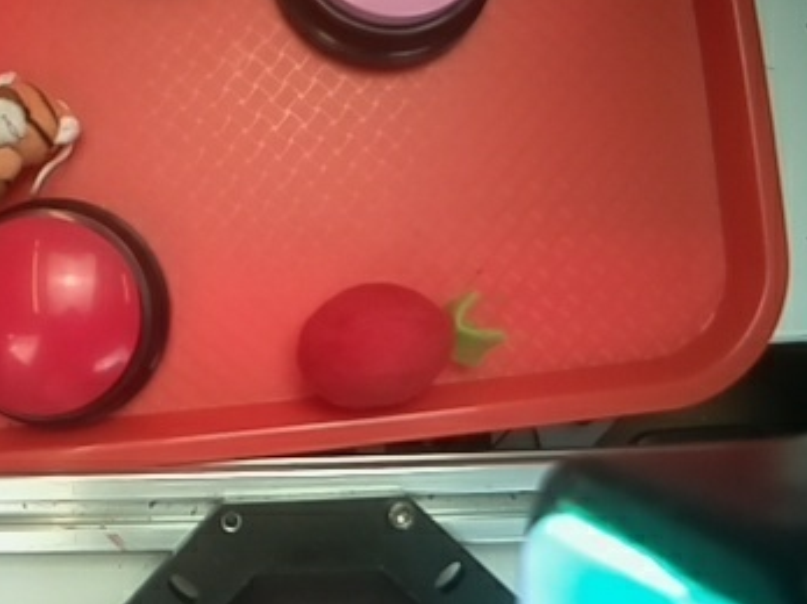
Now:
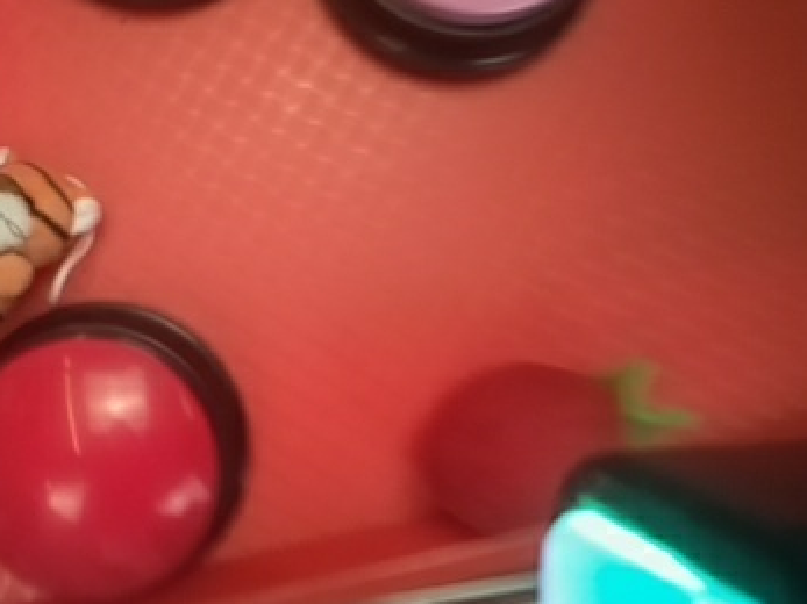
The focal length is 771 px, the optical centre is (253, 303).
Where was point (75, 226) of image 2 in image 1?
[59, 137]
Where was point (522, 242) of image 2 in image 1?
[402, 199]
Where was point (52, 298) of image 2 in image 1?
[33, 190]
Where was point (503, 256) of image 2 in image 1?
[386, 207]
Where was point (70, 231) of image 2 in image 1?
[55, 140]
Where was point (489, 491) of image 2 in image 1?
[345, 375]
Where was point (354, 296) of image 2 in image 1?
[268, 222]
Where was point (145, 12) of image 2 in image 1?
out of view
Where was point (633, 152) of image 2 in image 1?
[498, 141]
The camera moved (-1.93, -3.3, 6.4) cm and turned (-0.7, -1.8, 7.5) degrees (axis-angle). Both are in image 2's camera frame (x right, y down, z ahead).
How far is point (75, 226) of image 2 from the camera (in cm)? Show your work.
Same point in image 1: (59, 137)
Lens distortion: small
Without the rotation = (59, 137) rotated by (0.7, 1.8, -7.5) degrees = (64, 154)
Shift in y = 154 - 226 = -72 px
Pixels from centre = 154 - 303 = -149 px
Depth = (focal length × move down - pixels from centre × move ahead) / shift = (771 × (-3.3) - (-149) × 6.4) / (-72) = (-2544.3 - (-953.6)) / (-72) = -1590.7 / (-72) = 22.1 cm
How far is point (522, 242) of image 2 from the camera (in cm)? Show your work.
Same point in image 1: (402, 199)
Lens distortion: small
Without the rotation = (402, 199) rotated by (0.7, 1.8, -7.5) degrees = (412, 168)
Shift in x = 412 - 522 = -110 px
Pixels from centre = 412 - 253 = 159 px
Depth = (focal length × move right - pixels from centre × move ahead) / shift = (771 × (-1.93) - 159 × 6.4) / (-110) = (-1488.03 - 1017.6) / (-110) = -2505.63 / (-110) = 22.8 cm
